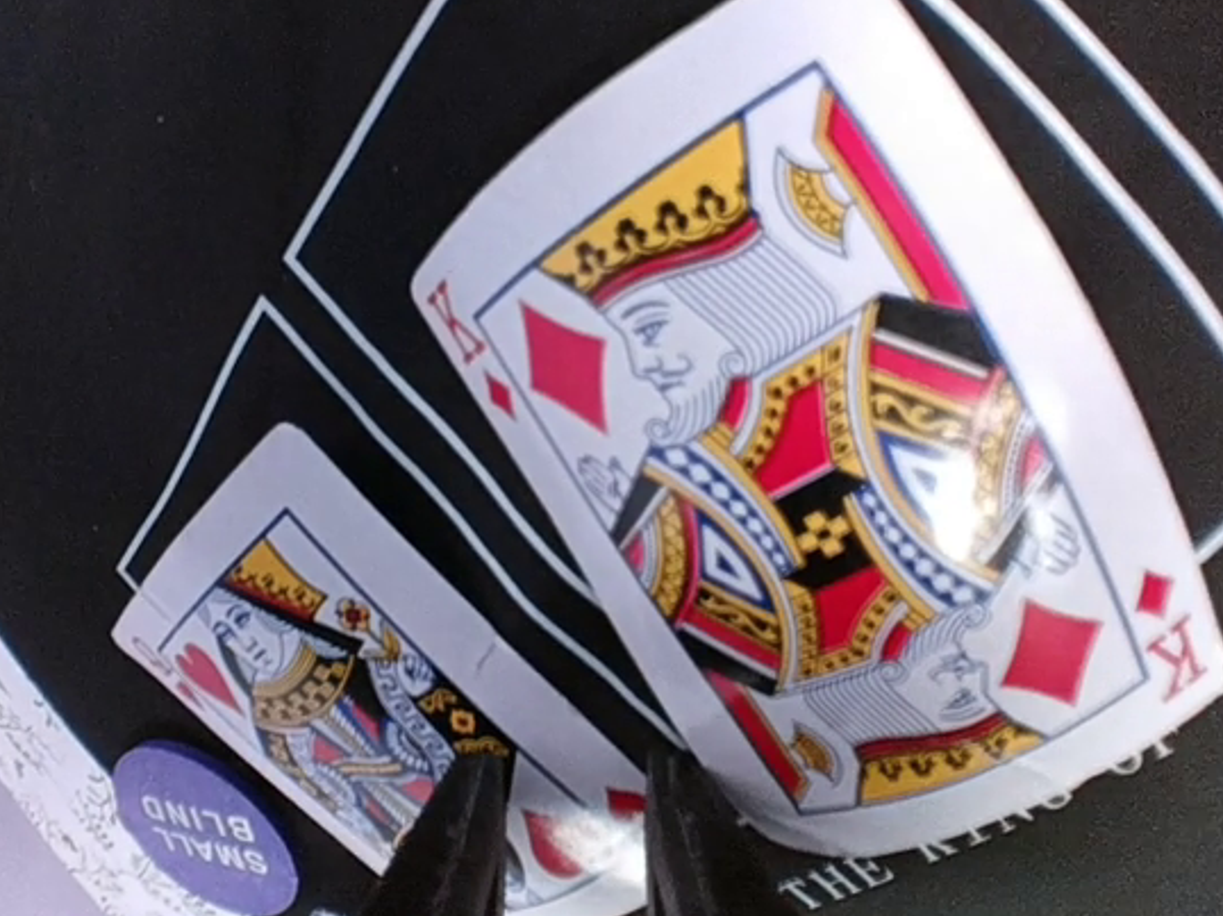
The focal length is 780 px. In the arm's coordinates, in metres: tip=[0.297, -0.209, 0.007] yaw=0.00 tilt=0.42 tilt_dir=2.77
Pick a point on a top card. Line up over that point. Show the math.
Top card: pixel (764, 314)
Where the gripper would land: (578, 779)
Error right in the image ≈ 0.019 m
Error up in the image ≈ 0.063 m
Image right, in the arm's axes = (cos(yaw), sin(yaw)) = (cos(0.00), sin(0.00)) = (1.000, 0.000)
Image up, in the arm's axes = (-sin(yaw), cos(yaw)) = (0.000, 1.000)
Move = error right · image right + error up · image up = 0.019 · (1.000, 0.000) + 0.063 · (0.000, 1.000) = (0.019, 0.063) m
New position = tip + move = (0.297, -0.209) + (0.019, 0.063) = (0.316, -0.146) m
Length of the move = √(0.019² + 0.063²) = 0.066 m
Lined up to begin with (within 0.02 m)? 0.066 ≥ 0.02, so no
